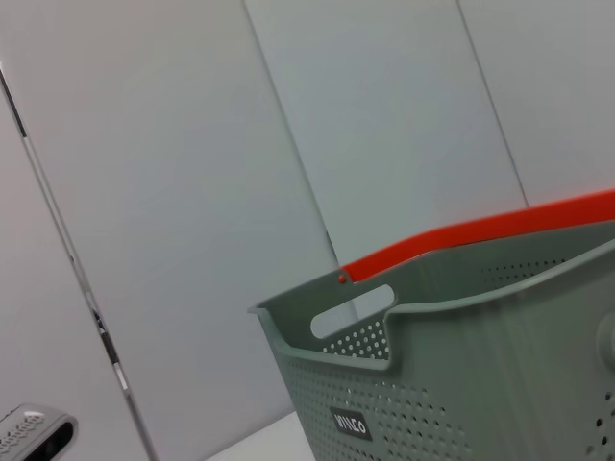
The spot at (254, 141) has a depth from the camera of 35.2 inches.
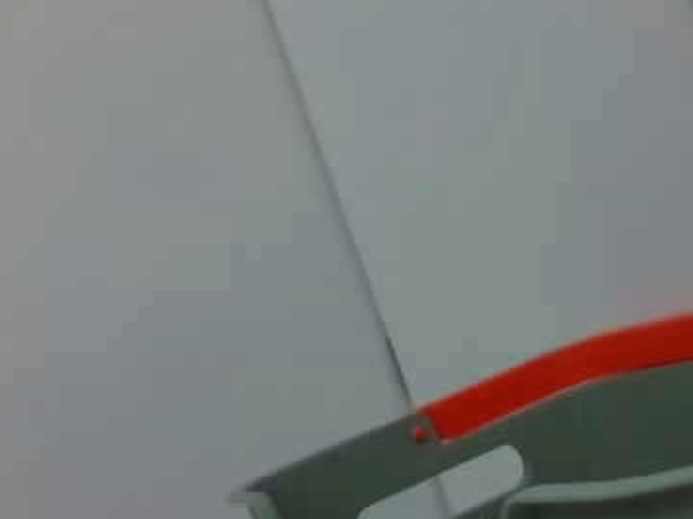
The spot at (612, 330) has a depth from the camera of 26.4 inches.
